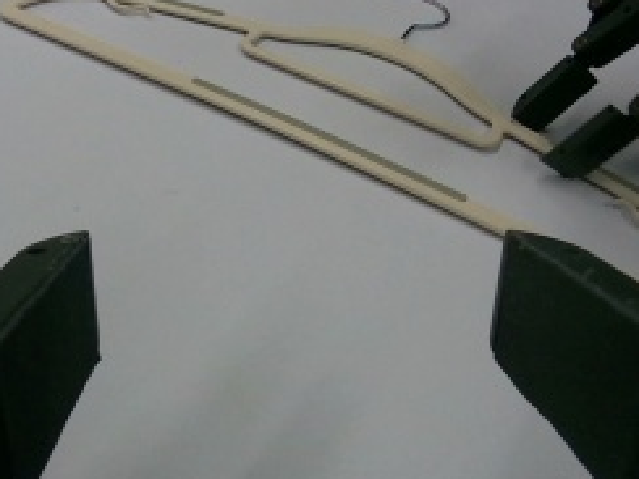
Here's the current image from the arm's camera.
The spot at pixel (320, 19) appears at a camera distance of 36.9 centimetres.
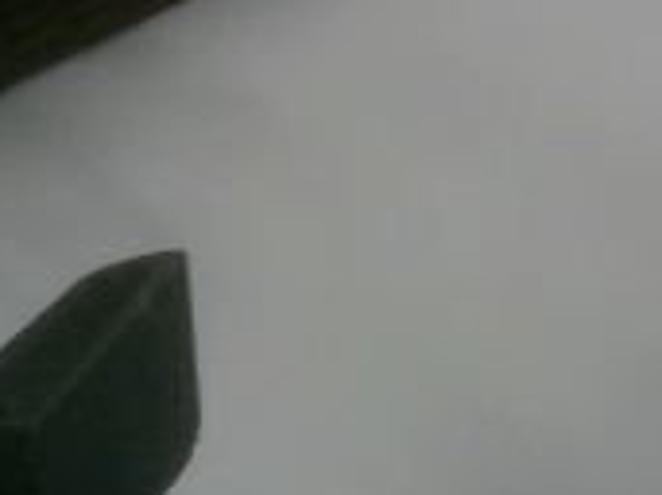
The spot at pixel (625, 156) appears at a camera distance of 30.2 centimetres.
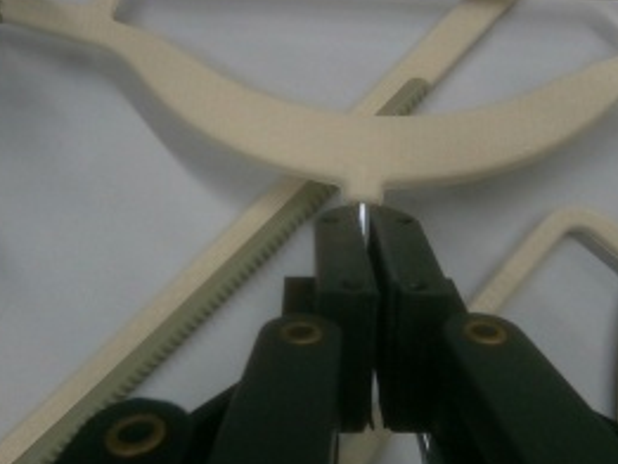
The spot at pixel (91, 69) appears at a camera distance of 14.7 centimetres.
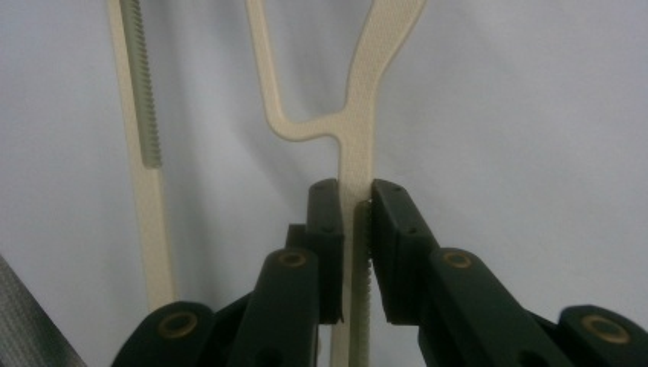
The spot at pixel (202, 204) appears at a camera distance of 14.2 centimetres.
